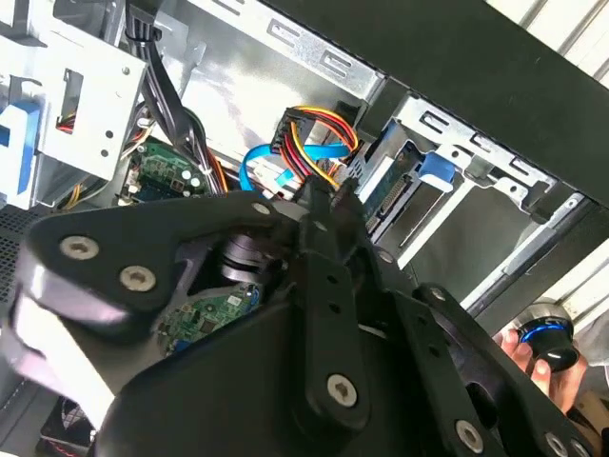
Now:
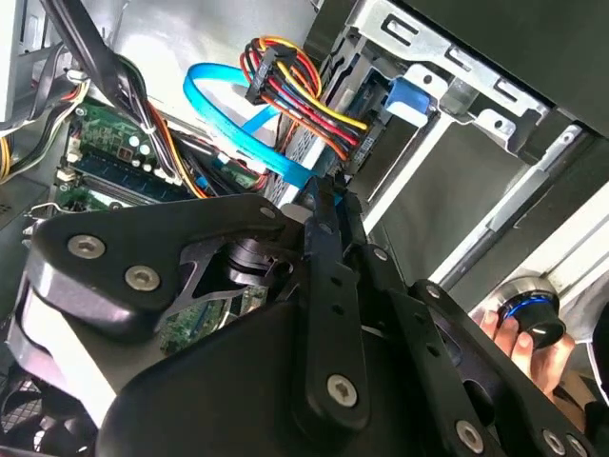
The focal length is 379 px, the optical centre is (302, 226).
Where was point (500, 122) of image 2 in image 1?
[514, 187]
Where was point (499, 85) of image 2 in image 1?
[514, 162]
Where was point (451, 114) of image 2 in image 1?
[473, 178]
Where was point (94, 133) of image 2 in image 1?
[151, 166]
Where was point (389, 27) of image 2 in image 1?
[426, 119]
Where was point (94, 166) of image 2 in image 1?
[150, 195]
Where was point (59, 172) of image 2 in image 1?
[119, 200]
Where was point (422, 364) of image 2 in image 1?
on the gripper
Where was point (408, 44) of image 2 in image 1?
[440, 132]
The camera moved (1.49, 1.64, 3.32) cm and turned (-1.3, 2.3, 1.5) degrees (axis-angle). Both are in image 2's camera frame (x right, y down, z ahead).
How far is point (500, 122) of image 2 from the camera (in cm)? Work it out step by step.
Match in image 1: (514, 187)
Lens distortion: small
Without the rotation = (514, 187) rotated by (1.3, -2.3, -1.5) degrees = (494, 174)
Shift in y = 174 - 122 = 52 px
Pixels from centre = 174 - 226 = -52 px
Depth = (focal length × move down - pixels from centre × move ahead) / shift = (379 × 1.64 - (-52) × 3.32) / 52 = (621.56 - (-172.64)) / 52 = 794.2 / 52 = 15.3 cm
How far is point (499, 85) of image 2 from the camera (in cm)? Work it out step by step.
Match in image 1: (514, 162)
Lens distortion: small
Without the rotation = (514, 162) rotated by (1.3, -2.3, -1.5) degrees = (493, 149)
Shift in y = 149 - 85 = 64 px
Pixels from centre = 149 - 226 = -77 px
Depth = (focal length × move down - pixels from centre × move ahead) / shift = (379 × 1.64 - (-77) × 3.32) / 64 = (621.56 - (-255.64)) / 64 = 877.2 / 64 = 13.7 cm
